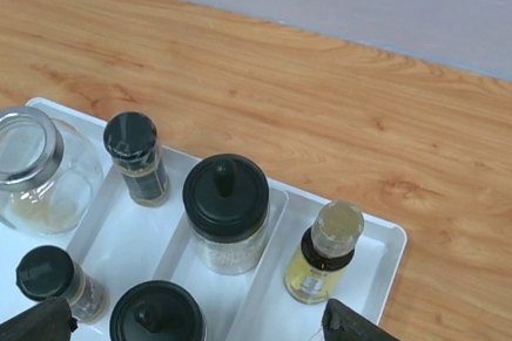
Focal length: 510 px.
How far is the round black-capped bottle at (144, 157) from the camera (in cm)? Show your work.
True size ~ 3.7 cm
Edges: (115, 164), (161, 154)
Apparent size = sqrt((161 - 115)**2 + (164 - 154)**2) = 47 px
Distance from the camera = focal length * true size / apparent size = 510 * 3.7 / 47 = 40.1 cm
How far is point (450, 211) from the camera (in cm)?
46.4
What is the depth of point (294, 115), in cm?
50.6
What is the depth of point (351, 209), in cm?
30.7
